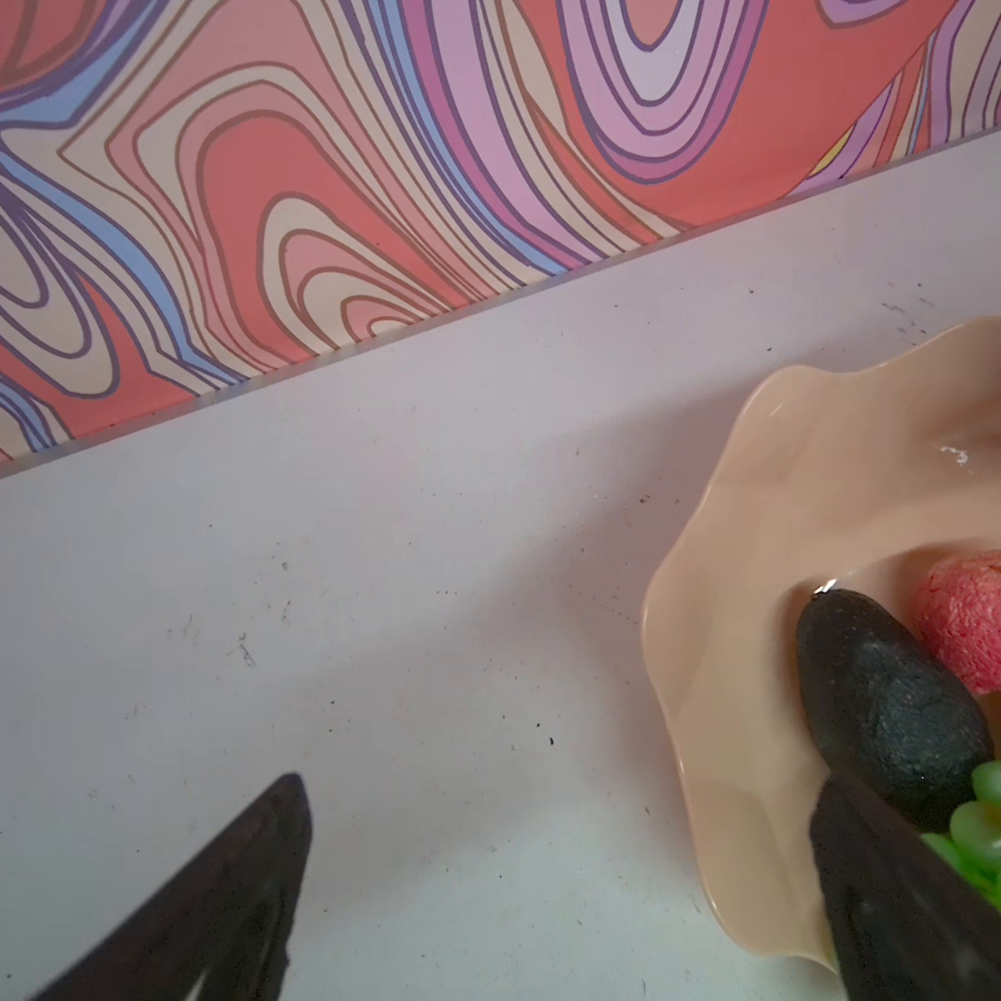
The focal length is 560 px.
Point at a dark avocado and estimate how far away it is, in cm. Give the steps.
Location: (899, 731)
Opposite edges: (830, 767), (931, 655)
Size in pixels = √((931 − 830)² + (767 − 655)²) = 151 px
Real size ≈ 5.9 cm
Depth = focal length × real size / size in pixels = 560 × 5.9 / 151 = 21.9 cm
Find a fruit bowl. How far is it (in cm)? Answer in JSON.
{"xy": [888, 467], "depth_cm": 26.5}
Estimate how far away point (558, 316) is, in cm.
46.4
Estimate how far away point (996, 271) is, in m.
0.45
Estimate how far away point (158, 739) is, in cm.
29.2
